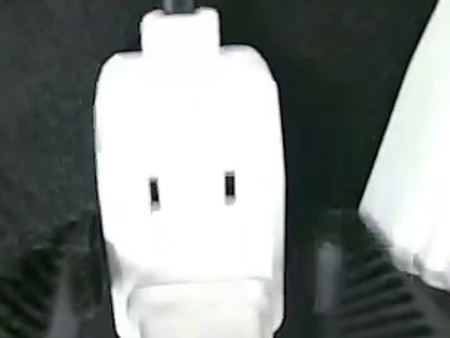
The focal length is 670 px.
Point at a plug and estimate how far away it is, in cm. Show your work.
Position in the image: (187, 119)
Edges: (108, 263), (281, 254)
Apparent span = sqrt((281 - 108)**2 + (263 - 254)**2) = 173 px
Physical span ~ 3.1 cm
Depth = focal length * physical span / apparent span = 670 * 3.1 / 173 = 12.0 cm
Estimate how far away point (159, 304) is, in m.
0.115
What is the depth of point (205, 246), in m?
0.118
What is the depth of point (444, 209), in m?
0.120
